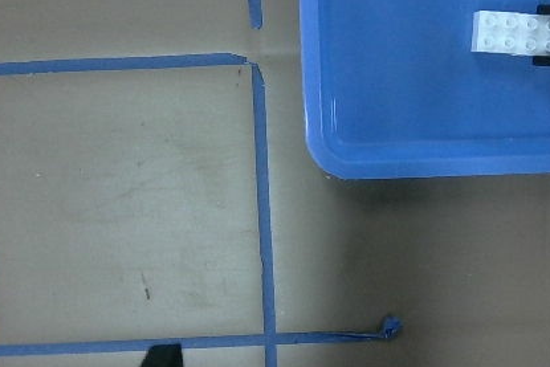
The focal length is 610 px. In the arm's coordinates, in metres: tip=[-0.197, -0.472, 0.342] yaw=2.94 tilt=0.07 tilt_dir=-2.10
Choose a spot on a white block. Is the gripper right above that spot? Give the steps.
White block: pixel (501, 32)
Going straight down, the gripper lands at: (336, 176)
Error right in the image ~ 0.130 m
Error up in the image ~ 0.114 m
Image right, in the arm's axes = (cos(yaw), sin(yaw)) = (cos(2.94), sin(2.94)) = (-0.980, 0.200)
Image up, in the arm's axes = (-sin(yaw), cos(yaw)) = (-0.200, -0.980)
Move = error right * image right + error up * image up = 0.130 * (-0.980, 0.200) + 0.114 * (-0.200, -0.980) = (-0.150, -0.086) m
New position = tip + move = (-0.197, -0.472) + (-0.150, -0.086) = (-0.347, -0.558) m
Distance to move = sqrt((-0.150)**2 + (-0.086)**2) = 0.173 m
Lined up (within 0.02 m)? 0.173 >= 0.02, so no
